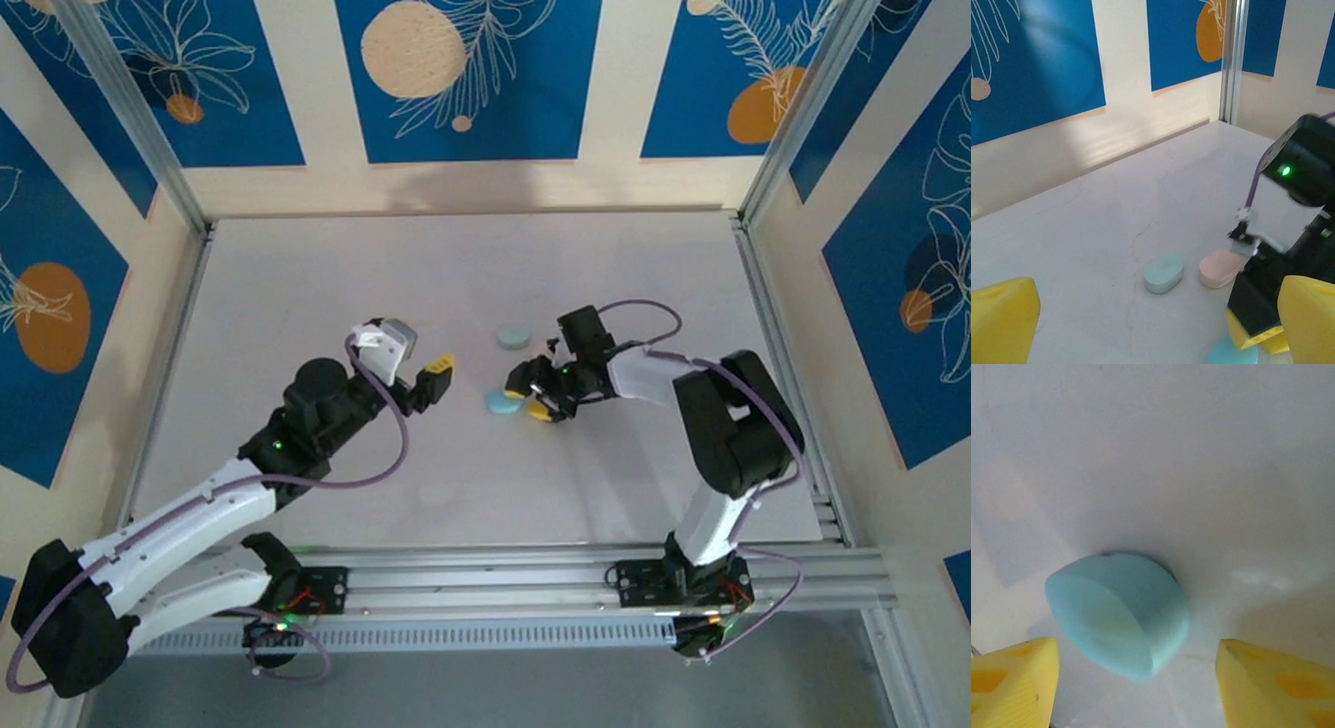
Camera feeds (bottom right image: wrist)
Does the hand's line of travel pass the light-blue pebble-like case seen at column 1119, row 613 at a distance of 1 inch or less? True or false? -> True.
